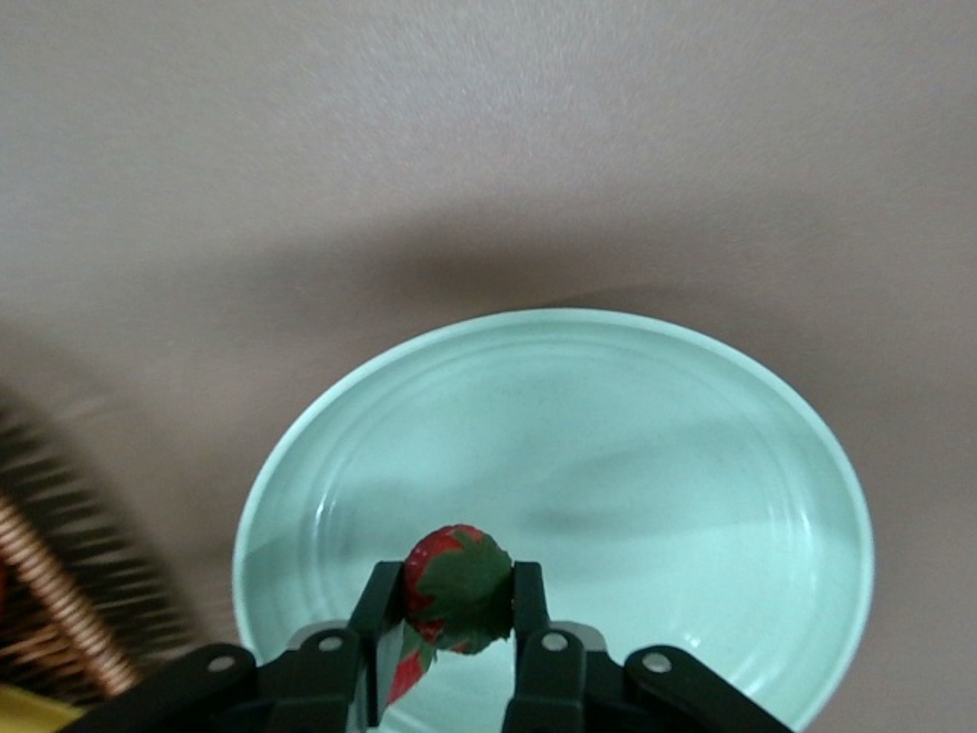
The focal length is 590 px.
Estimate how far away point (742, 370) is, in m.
0.16
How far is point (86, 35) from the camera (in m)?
0.16
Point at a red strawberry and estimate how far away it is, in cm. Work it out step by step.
Location: (455, 571)
Edges: (457, 524), (457, 651)
Span in pixels = 651 - 524 = 127 px
True span: about 3.1 cm
Depth = focal length * true span / span in pixels = 590 * 3.1 / 127 = 14.4 cm
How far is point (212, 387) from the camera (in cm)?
18.8
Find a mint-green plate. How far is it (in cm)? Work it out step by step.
Location: (629, 454)
Edges: (266, 464), (870, 542)
Span in pixels = sqrt((870 - 266)^2 + (542 - 464)^2) = 609 px
True span: about 18.2 cm
Depth = focal length * true span / span in pixels = 590 * 18.2 / 609 = 17.6 cm
